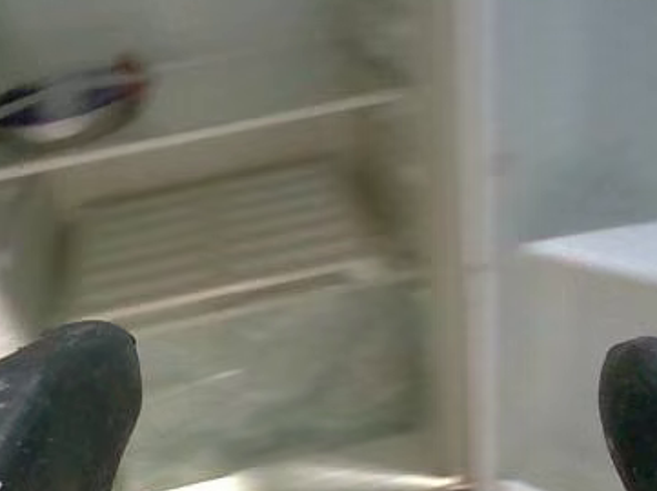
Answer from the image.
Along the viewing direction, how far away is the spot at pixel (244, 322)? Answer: approximately 74.0 cm
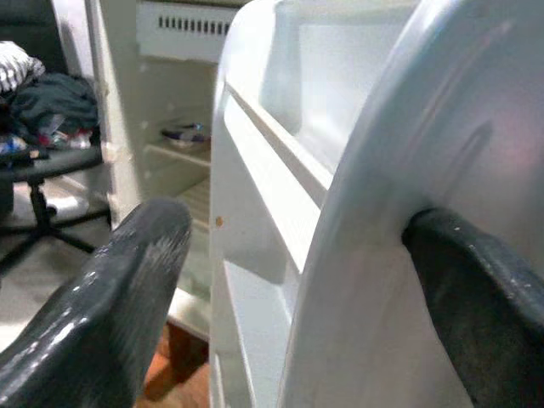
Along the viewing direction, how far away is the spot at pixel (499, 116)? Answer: approximately 8.5 cm
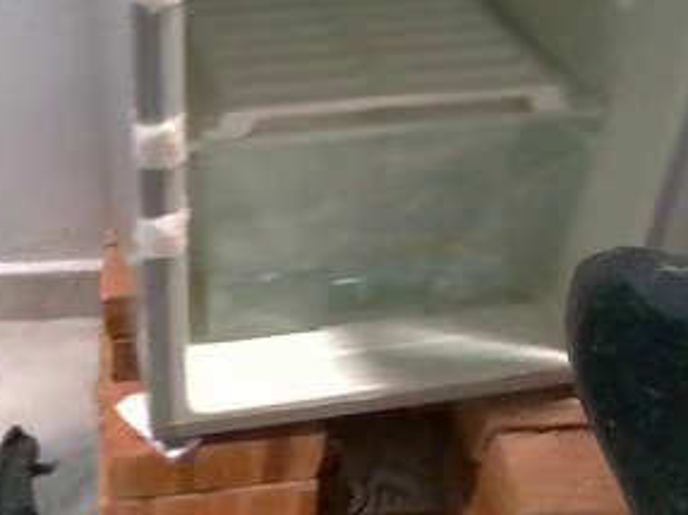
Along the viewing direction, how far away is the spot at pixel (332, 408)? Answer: approximately 89.7 cm
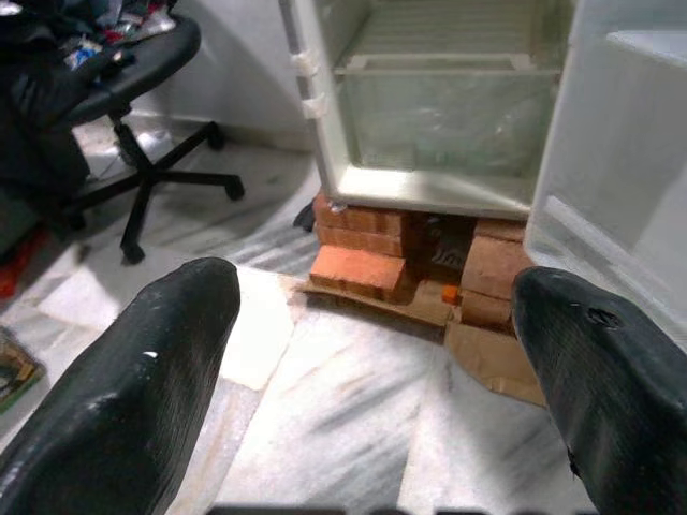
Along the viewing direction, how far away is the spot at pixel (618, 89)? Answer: approximately 44.5 cm
